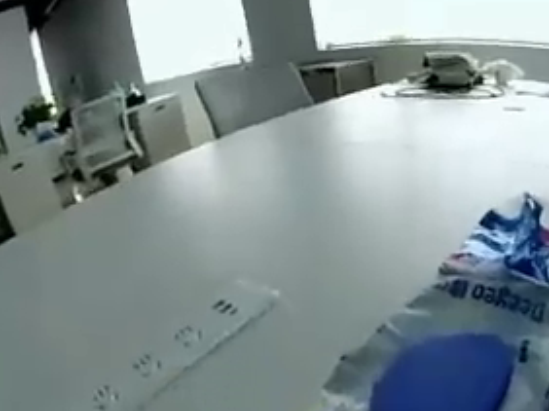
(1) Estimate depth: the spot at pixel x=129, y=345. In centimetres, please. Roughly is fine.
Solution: roughly 31 cm
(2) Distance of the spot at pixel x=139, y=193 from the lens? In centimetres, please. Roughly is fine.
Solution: roughly 72 cm
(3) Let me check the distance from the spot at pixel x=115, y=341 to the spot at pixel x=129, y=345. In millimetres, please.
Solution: roughly 18 mm
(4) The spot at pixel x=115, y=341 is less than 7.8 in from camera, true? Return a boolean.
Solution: false
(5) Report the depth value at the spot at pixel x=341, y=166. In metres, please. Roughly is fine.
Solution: roughly 0.64 m
